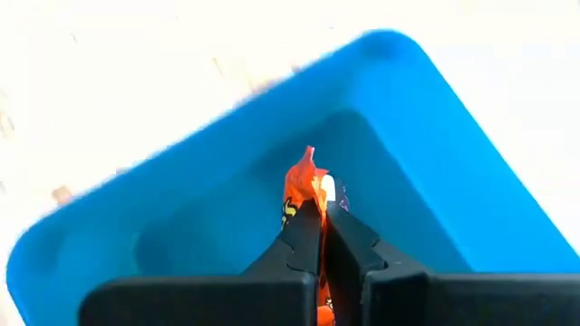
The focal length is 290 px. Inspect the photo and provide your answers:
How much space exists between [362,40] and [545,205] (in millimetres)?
166

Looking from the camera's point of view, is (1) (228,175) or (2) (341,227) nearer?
(2) (341,227)

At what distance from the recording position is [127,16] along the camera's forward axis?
19.8 centimetres

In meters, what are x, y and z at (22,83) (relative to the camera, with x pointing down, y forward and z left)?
(-0.050, 0.185, 0.174)

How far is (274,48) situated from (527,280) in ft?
0.633

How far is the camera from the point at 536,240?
127 mm

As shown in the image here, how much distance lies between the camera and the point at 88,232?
0.424 ft

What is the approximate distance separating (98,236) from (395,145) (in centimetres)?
16.9

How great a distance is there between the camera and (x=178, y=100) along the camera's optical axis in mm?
188

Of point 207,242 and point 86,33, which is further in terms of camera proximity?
point 86,33

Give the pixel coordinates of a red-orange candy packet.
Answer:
[304,188]

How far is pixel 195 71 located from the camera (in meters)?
0.193

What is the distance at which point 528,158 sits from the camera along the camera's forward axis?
0.194m

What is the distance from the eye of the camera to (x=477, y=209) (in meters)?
0.148

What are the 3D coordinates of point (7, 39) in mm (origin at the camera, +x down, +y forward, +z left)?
(-80, 190, 187)

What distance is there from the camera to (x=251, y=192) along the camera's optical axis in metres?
0.180

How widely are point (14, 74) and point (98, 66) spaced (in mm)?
51
